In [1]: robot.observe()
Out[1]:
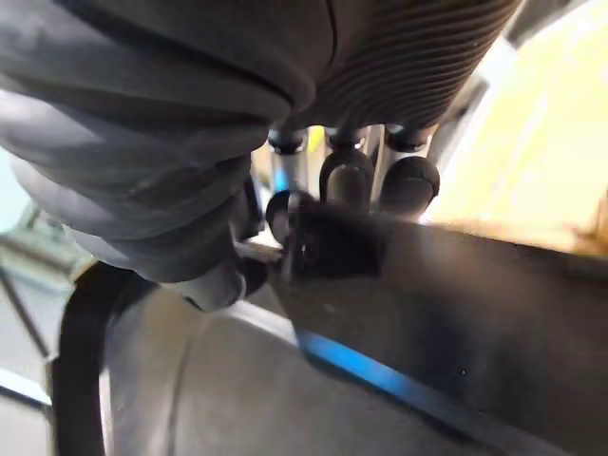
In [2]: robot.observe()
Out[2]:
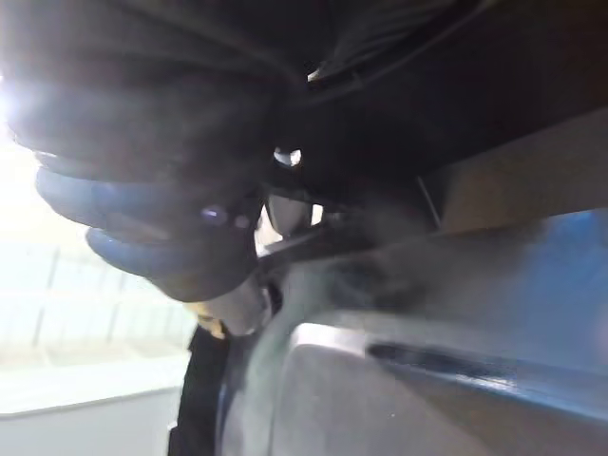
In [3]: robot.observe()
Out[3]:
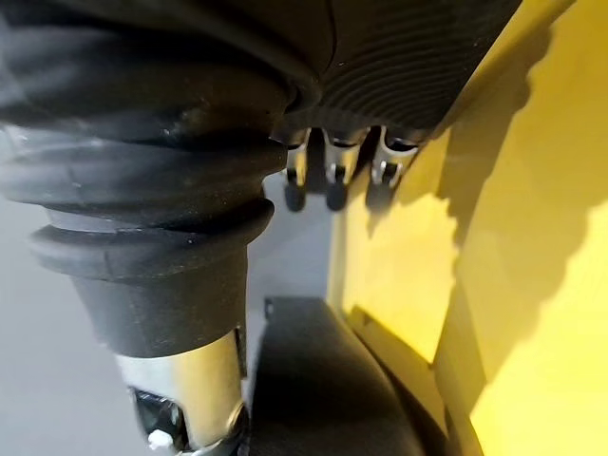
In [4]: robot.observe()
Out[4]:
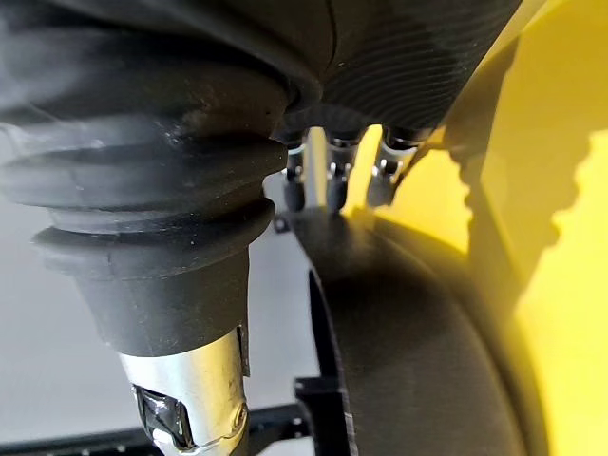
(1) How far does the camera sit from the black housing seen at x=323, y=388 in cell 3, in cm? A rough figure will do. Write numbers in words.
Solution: Eleven centimetres
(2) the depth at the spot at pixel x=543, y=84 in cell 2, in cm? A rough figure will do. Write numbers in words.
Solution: Seven centimetres
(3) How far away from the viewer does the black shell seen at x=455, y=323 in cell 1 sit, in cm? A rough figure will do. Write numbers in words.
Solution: Nine centimetres
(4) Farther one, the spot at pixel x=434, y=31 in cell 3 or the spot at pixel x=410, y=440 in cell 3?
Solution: The spot at pixel x=410, y=440 in cell 3
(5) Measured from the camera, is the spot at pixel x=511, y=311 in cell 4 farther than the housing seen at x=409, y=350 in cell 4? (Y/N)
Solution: Y
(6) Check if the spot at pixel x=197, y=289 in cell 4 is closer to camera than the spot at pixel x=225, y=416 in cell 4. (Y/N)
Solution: Y
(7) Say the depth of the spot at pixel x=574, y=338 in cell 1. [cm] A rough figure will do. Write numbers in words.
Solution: Eight centimetres
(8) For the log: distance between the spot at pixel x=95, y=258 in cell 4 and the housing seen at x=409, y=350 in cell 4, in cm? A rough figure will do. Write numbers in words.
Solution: Eleven centimetres
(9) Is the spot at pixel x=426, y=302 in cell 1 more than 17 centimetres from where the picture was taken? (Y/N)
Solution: N
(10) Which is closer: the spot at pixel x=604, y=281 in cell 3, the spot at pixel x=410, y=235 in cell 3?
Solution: The spot at pixel x=604, y=281 in cell 3
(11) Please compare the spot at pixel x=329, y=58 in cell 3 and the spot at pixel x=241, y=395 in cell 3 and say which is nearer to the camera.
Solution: The spot at pixel x=329, y=58 in cell 3
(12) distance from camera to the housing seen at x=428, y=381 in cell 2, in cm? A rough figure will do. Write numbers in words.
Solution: Seven centimetres
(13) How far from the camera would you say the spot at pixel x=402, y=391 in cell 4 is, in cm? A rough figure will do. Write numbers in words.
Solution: Ten centimetres
